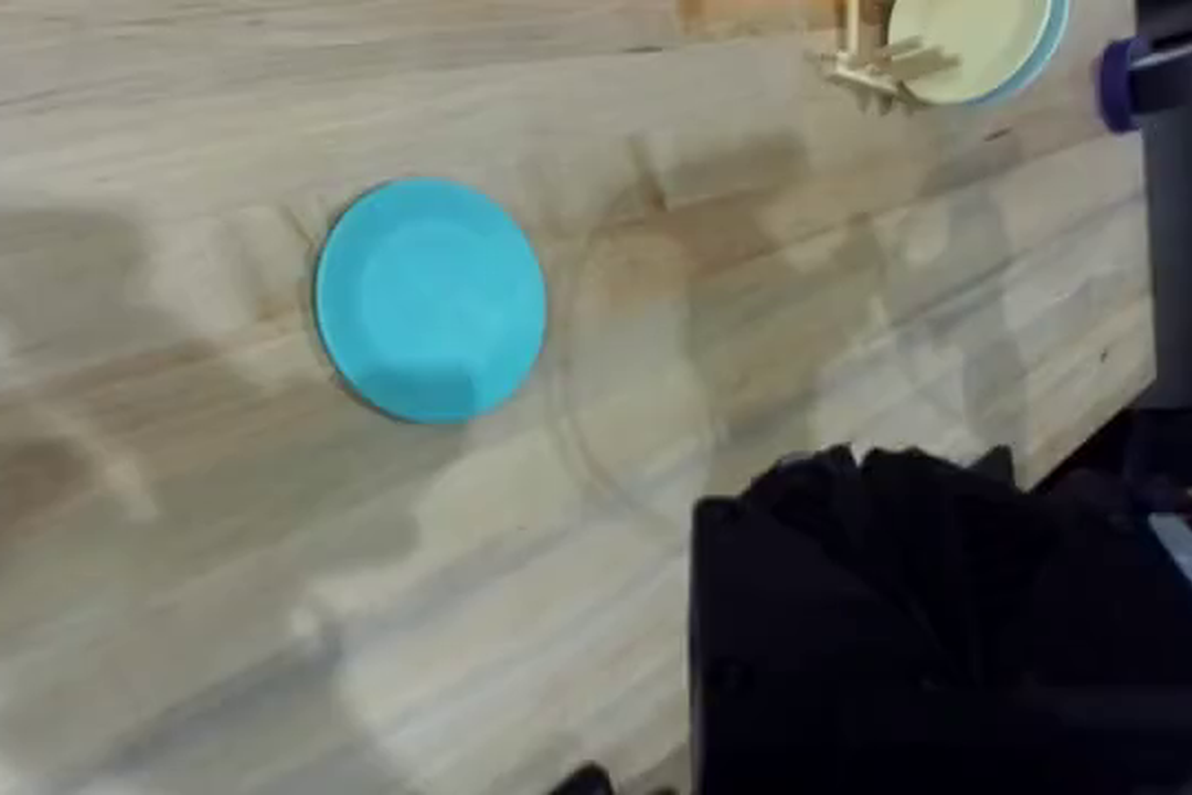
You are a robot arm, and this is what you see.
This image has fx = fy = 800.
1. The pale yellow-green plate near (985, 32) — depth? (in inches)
~21.8 in
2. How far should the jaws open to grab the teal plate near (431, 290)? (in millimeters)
~113 mm
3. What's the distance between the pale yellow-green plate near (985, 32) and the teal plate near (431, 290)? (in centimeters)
~42.2 cm
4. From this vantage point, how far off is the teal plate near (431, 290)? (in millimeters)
~386 mm
